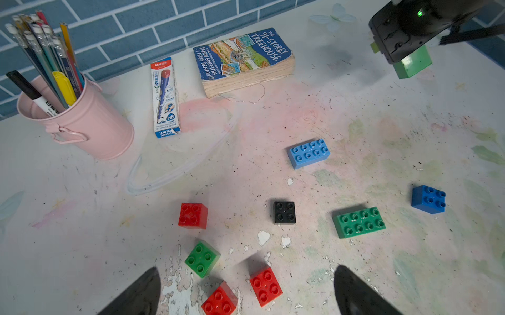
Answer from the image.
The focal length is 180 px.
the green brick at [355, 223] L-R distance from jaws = Right by 16 cm.
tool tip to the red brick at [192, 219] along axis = 14 cm.
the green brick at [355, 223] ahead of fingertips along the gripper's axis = 14 cm.
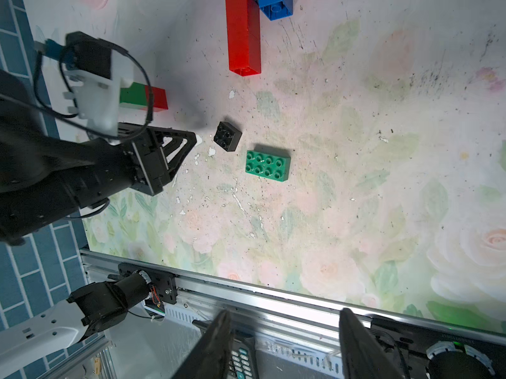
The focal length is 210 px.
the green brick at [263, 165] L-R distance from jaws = Left by 3 cm.
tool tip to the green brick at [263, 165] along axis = 24 cm.
